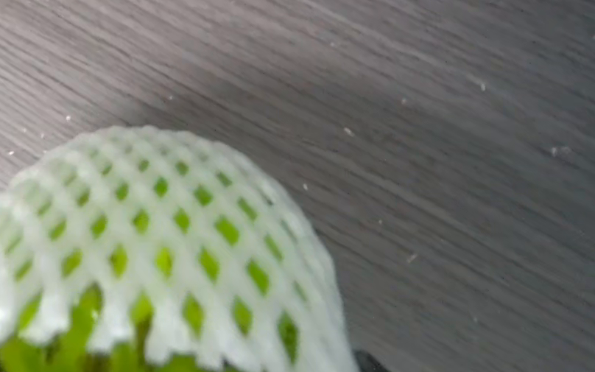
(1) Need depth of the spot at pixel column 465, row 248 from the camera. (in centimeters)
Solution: The distance between the lens and the spot at pixel column 465, row 248 is 16.0 centimetres.
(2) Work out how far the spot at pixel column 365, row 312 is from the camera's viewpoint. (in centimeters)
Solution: The distance from the camera to the spot at pixel column 365, row 312 is 15.8 centimetres.
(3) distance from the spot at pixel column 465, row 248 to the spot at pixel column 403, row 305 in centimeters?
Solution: The real-world distance between the spot at pixel column 465, row 248 and the spot at pixel column 403, row 305 is approximately 2.2 centimetres.
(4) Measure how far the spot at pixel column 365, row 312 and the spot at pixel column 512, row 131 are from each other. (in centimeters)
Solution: The vector from the spot at pixel column 365, row 312 to the spot at pixel column 512, row 131 has a length of 6.1 centimetres.
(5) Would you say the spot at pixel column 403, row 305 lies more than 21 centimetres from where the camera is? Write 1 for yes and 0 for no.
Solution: 0
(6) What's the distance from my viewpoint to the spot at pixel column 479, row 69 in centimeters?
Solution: The spot at pixel column 479, row 69 is at a depth of 15.7 centimetres.
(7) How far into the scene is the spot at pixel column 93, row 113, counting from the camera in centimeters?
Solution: The z-distance from the camera to the spot at pixel column 93, row 113 is 14.2 centimetres.
